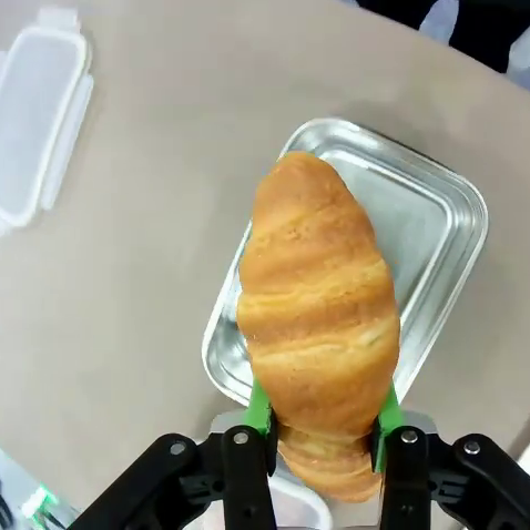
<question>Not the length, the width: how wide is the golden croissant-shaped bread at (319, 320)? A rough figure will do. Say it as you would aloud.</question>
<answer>Forty-nine millimetres.</answer>
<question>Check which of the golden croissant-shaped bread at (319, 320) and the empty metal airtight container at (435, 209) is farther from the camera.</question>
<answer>The empty metal airtight container.</answer>
